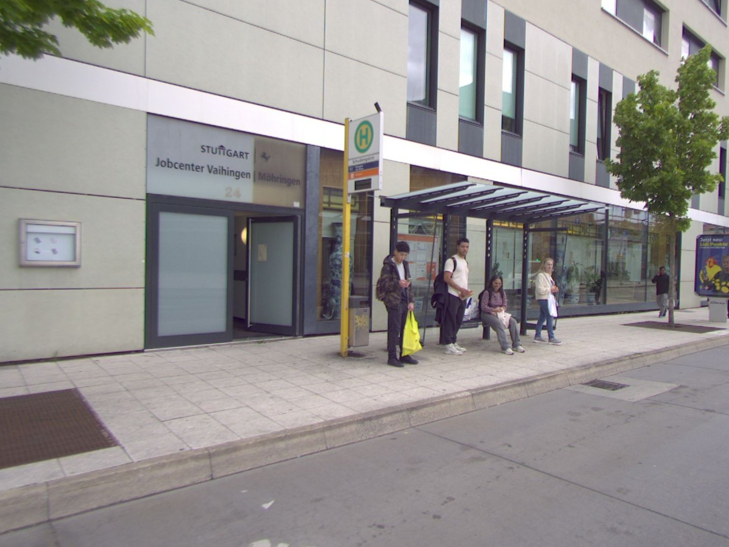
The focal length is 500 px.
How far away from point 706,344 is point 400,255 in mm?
7475

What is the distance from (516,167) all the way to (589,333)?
4.52 metres

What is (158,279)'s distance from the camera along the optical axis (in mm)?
7588

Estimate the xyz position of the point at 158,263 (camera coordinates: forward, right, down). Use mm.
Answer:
(7593, -3035, -144)

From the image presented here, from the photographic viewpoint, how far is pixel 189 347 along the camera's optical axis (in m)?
7.88

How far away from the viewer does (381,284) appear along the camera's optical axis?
6.97 m

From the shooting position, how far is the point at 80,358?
23.1 ft

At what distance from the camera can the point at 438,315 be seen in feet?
25.8

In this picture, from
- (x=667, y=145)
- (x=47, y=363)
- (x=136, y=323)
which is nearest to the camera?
(x=47, y=363)

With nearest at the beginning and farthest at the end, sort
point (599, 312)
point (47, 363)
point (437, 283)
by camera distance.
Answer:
point (47, 363)
point (437, 283)
point (599, 312)

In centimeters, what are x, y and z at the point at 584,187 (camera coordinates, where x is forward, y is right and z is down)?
(1463, 659, -248)

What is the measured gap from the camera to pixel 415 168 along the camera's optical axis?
10922 mm

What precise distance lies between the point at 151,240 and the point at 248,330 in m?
2.73

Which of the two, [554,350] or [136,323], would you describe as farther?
[554,350]

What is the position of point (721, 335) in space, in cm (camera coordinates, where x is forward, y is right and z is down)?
(1066, 788, 132)

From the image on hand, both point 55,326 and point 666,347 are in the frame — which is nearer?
point 55,326

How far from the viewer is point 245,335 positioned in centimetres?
897

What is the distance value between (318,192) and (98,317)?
4009 mm

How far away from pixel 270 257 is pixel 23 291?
148 inches

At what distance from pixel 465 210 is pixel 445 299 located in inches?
74.5

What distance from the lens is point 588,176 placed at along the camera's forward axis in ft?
48.5

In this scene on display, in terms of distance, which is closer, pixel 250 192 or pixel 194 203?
pixel 194 203

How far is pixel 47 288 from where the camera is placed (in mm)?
6787
